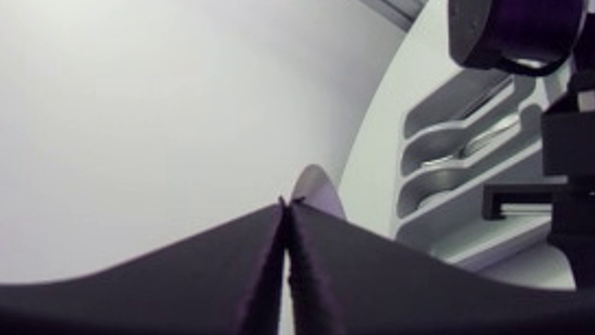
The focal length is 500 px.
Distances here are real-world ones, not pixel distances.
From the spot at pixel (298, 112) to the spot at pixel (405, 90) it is 24.0 centimetres.
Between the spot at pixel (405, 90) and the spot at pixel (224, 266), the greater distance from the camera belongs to the spot at pixel (405, 90).
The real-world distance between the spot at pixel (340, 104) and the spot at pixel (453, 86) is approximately 46.1 centimetres.
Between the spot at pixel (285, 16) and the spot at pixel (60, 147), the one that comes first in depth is the spot at pixel (60, 147).
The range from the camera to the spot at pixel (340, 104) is 109.4 centimetres.
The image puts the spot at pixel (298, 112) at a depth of 101.7 centimetres.
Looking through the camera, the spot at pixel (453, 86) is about 65.0 centimetres away.
